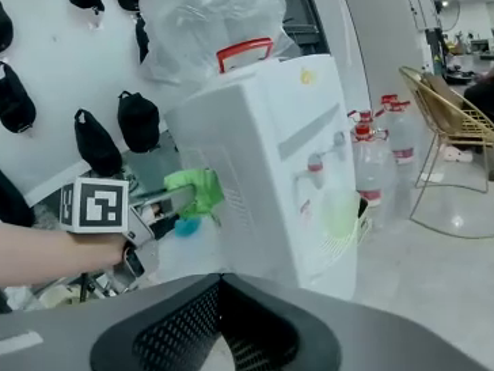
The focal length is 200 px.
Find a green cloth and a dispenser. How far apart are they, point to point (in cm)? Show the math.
Green cloth: at (201, 190), depth: about 35.2 cm
Dispenser: at (278, 166), depth: about 27.7 cm
Gap in the image plane: about 12.1 cm
Depth gap = 35.2 - 27.7 = 7.5 cm
Total distance = sqrt(gap in the image plane^2 + depth gap^2) = sqrt(12.1^2 + 7.5^2) = 14.2 cm
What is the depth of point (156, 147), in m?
0.853
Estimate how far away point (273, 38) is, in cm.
32.9
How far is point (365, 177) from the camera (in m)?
0.803
